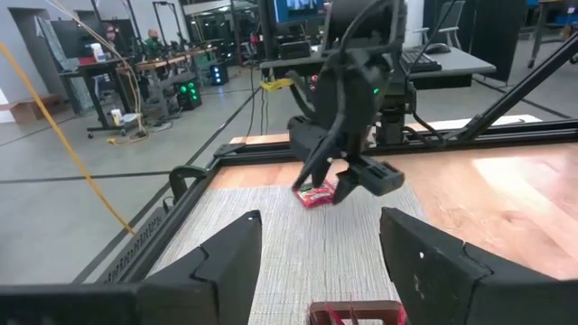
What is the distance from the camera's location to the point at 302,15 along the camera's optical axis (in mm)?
1170

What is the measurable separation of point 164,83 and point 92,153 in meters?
1.40

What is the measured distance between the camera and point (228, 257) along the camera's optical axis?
69 mm

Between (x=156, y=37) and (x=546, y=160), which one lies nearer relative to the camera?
(x=546, y=160)

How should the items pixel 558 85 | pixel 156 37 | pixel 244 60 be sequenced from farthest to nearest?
pixel 244 60 > pixel 156 37 > pixel 558 85

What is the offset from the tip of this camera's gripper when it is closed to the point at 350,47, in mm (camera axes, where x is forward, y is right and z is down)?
(202, 53, -145)

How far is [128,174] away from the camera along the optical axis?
276.1 centimetres

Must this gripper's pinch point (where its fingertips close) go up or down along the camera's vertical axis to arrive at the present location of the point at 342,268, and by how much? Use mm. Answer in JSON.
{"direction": "down", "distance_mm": 100}

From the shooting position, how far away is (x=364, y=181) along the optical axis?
35.0cm

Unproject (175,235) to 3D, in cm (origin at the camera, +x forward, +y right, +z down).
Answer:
(43.1, -17.2, 10.3)

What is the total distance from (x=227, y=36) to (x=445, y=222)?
5600 millimetres

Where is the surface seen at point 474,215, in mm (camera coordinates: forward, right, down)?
(392, 248, 67)

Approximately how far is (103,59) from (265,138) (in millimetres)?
3896

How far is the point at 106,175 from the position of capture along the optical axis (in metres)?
2.80

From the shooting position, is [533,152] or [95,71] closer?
[533,152]

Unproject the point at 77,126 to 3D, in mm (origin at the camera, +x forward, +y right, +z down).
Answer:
(4561, -3379, -611)

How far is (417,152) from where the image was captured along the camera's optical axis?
1.902ft

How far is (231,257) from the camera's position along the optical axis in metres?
0.07

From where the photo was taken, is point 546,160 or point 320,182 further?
point 546,160

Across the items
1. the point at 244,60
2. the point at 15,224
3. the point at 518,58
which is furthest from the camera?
the point at 244,60

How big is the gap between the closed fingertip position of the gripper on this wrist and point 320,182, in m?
0.34

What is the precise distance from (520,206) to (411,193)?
0.461 ft

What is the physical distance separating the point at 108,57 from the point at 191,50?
4.796 ft

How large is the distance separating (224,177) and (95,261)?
62.58 inches

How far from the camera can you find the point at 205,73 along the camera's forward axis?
5.42m

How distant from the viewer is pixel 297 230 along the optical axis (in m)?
0.41

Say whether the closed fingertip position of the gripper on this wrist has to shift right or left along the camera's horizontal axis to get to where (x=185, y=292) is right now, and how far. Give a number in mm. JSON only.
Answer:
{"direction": "left", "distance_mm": 28}
